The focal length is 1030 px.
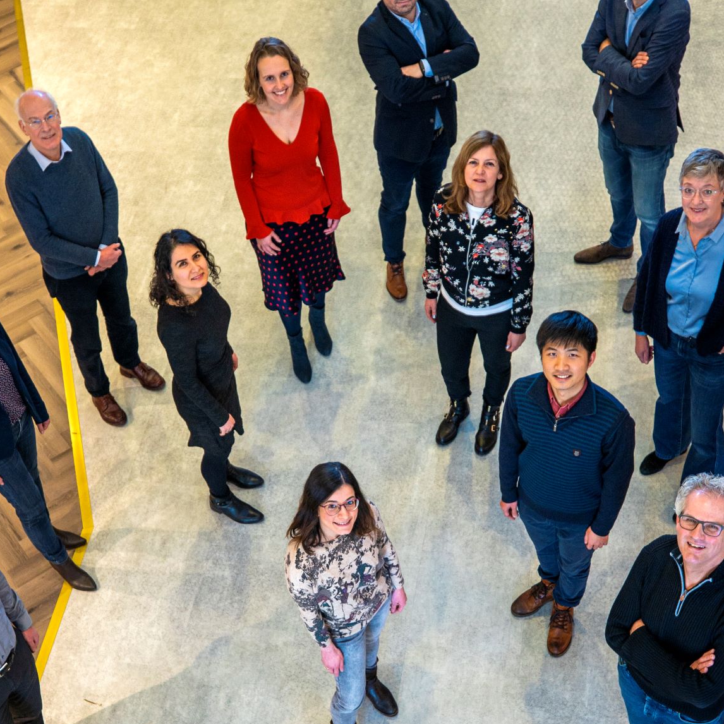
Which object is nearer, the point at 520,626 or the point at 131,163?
the point at 520,626

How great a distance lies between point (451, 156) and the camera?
252 inches

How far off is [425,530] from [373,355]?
110cm

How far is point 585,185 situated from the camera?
6110mm

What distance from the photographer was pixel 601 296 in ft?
18.3

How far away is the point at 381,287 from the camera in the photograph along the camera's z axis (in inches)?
228

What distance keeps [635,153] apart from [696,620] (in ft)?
8.58

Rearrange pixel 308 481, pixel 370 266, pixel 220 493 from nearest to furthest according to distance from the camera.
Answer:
1. pixel 308 481
2. pixel 220 493
3. pixel 370 266

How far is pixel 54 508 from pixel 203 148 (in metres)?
2.60

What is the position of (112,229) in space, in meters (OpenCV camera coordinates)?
(-1.18, -0.62, 4.87)

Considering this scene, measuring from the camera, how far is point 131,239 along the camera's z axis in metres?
6.12

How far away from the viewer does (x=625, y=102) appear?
4902mm

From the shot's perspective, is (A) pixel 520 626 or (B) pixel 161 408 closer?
(A) pixel 520 626

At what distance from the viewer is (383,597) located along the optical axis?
3.67 m

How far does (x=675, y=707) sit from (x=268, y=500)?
7.32 ft

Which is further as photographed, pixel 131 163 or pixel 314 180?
pixel 131 163

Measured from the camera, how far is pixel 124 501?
5055 mm

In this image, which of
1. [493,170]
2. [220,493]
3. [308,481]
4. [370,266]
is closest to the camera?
[308,481]

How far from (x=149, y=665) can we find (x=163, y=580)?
1.37ft

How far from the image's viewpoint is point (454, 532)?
4.77 m

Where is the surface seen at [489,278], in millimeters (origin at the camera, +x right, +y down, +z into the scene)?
(530, -348, 4333)

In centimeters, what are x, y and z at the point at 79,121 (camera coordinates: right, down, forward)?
(-186, -158, 683)

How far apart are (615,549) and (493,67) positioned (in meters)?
3.48
